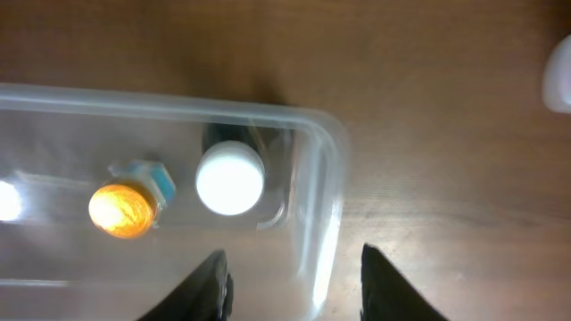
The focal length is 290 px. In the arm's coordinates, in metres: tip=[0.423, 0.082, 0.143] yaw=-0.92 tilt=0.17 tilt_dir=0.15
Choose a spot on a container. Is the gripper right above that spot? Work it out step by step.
Container: at (82, 275)
Going straight down, the gripper lands at: (268, 150)
Error right in the picture ≈ -0.173 m
Error up in the picture ≈ -0.116 m
Picture right, in the arm's axes = (cos(yaw), sin(yaw)) = (cos(-0.92), sin(-0.92)) = (0.606, -0.796)
Picture up, in the arm's axes = (-sin(yaw), cos(yaw)) = (0.796, 0.606)
Move = error right × picture right + error up × picture up = -0.173 × (0.606, -0.796) + (-0.116) × (0.796, 0.606) = (-0.197, 0.067) m
New position = tip + move = (0.423, 0.082) + (-0.197, 0.067) = (0.226, 0.149) m
Distance to move = √((-0.197)² + 0.067²) = 0.208 m
Lined up (within 0.02 m)? 0.208 ≥ 0.02, so no
